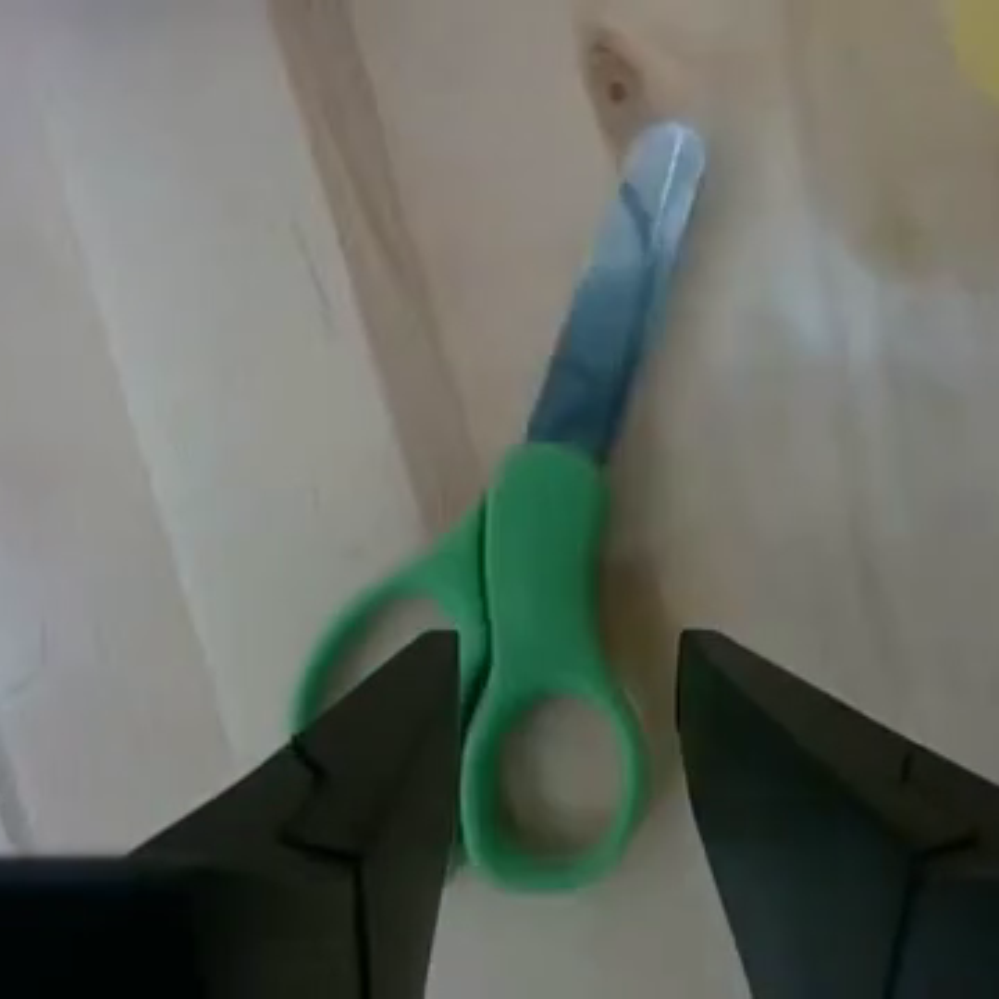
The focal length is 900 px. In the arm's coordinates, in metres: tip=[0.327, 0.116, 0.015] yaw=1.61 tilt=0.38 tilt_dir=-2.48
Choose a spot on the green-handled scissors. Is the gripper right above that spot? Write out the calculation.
Green-handled scissors: at (539, 598)
Where the gripper would land: (596, 631)
Error right in the image ~ -0.008 m
Error up in the image ~ 0.005 m
Image right, in the arm's axes = (cos(yaw), sin(yaw)) = (cos(1.61), sin(1.61)) = (-0.039, 0.999)
Image up, in the arm's axes = (-sin(yaw), cos(yaw)) = (-0.999, -0.039)
Move = error right * image right + error up * image up = -0.008 * (-0.039, 0.999) + 0.005 * (-0.999, -0.039) = (-0.005, -0.008) m
New position = tip + move = (0.327, 0.116) + (-0.005, -0.008) = (0.322, 0.108) m
Distance to move = sqrt((-0.005)**2 + (-0.008)**2) = 0.009 m
Lined up (within 0.02 m)? 0.009 < 0.02, so yes
